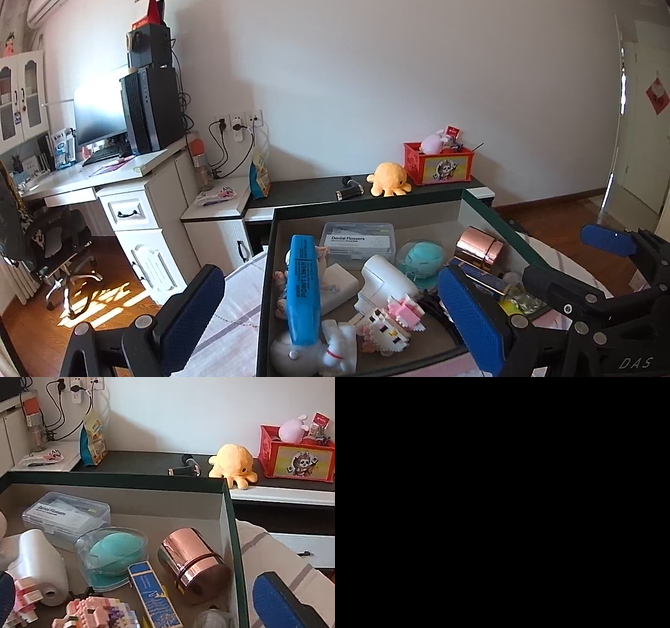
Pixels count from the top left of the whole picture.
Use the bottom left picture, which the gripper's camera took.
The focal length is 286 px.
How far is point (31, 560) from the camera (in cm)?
21.4
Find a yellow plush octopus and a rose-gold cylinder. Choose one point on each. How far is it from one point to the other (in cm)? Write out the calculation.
Yellow plush octopus: pixel (232, 459), depth ~ 100.1 cm
Rose-gold cylinder: pixel (195, 563), depth ~ 21.5 cm
Offset across the image ~ 36.8 cm
Depth offset = 100.1 - 21.5 = 78.6 cm
Distance = sqrt(offset across the image**2 + depth offset**2) = sqrt(36.8**2 + 78.6**2) = 86.8 cm
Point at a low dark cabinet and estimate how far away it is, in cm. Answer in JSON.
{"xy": [290, 482], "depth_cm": 102.3}
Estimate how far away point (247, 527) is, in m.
0.318
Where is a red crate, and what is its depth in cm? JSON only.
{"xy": [299, 455], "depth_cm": 99.5}
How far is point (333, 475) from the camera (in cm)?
104.5
